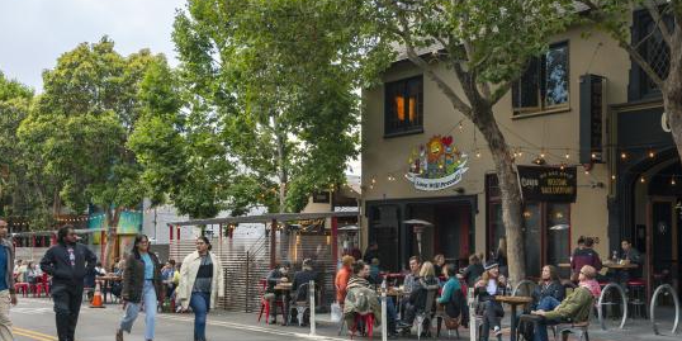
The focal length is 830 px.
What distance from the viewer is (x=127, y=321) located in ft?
44.4

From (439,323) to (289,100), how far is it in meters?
11.4

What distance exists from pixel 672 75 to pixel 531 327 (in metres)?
5.38

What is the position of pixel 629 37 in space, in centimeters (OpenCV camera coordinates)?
(668, -308, 1898)

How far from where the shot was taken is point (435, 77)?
17.7 meters

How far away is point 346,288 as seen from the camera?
1605cm

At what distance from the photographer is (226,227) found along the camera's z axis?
84.0ft

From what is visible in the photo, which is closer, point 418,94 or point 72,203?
point 418,94

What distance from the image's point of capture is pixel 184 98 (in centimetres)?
2964

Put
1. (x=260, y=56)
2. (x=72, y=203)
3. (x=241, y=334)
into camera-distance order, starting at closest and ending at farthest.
(x=241, y=334), (x=260, y=56), (x=72, y=203)

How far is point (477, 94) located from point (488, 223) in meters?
6.47

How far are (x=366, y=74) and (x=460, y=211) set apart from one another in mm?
6886

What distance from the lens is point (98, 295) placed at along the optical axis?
80.3ft

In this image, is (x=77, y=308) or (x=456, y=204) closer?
(x=77, y=308)

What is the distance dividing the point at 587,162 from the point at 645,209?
1966 millimetres

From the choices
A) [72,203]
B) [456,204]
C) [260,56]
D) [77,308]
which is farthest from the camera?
[72,203]

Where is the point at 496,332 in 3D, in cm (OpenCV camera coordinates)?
(258, 270, 1367)

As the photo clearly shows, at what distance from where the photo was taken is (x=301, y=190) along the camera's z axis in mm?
26719

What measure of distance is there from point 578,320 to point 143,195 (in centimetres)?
2675

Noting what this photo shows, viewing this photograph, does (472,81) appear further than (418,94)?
No

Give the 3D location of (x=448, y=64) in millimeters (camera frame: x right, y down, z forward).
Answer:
(2173, -2159, 16702)

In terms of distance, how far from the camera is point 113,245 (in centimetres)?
3435

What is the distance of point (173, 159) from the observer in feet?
103
